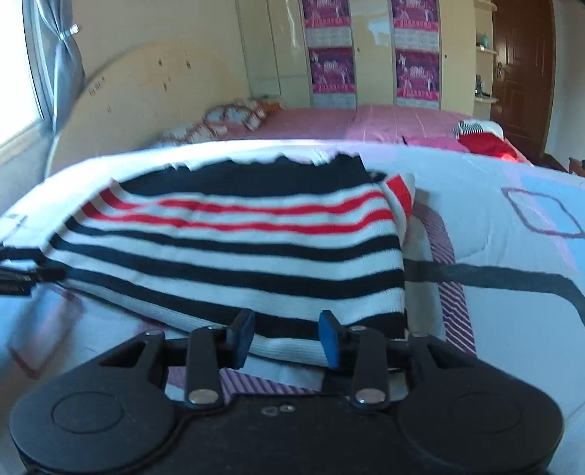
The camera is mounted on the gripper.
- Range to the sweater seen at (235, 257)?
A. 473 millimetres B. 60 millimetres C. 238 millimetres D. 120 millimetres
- C
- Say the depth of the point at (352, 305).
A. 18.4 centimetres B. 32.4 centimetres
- A
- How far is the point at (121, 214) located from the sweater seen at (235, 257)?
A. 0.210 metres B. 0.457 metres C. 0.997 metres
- A
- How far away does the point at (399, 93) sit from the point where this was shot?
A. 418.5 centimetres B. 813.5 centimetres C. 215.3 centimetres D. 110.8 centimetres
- C
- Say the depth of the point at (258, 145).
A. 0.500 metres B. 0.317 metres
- A
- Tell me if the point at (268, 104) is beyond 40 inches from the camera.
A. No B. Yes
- B
